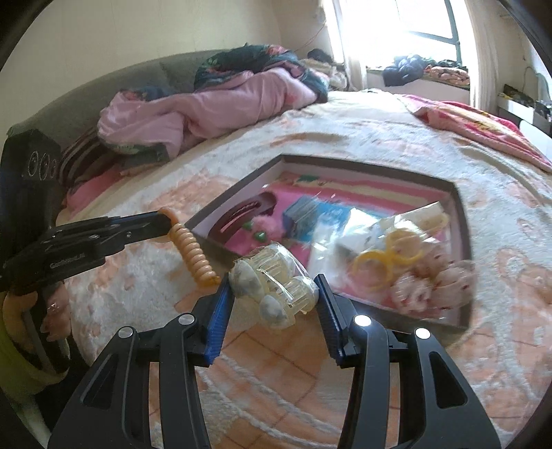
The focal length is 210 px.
Euclidean distance point (390, 228) to point (230, 182) (metres): 0.319
depth at point (394, 77) (metres): 1.733
range to point (230, 182) (metres): 0.411
point (441, 255) camera distance (metres): 0.143
farther object (point (402, 123) | point (297, 47)): point (297, 47)
